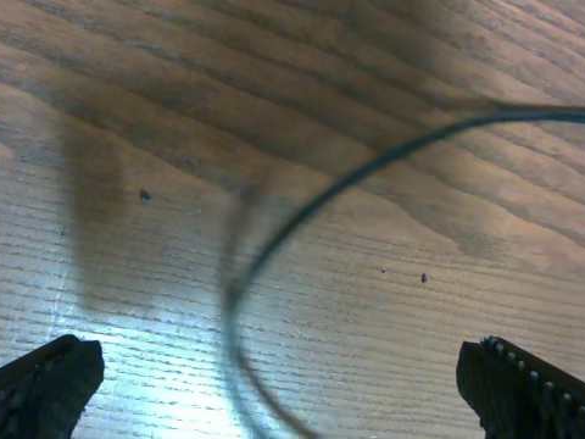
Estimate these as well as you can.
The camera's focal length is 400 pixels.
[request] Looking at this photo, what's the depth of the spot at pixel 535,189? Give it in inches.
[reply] 6.5 in
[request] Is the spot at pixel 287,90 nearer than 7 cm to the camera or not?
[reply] no
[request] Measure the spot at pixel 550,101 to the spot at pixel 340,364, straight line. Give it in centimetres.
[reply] 13.4 cm
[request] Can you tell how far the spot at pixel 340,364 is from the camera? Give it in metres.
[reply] 0.157 m
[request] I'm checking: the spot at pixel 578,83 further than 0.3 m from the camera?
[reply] no
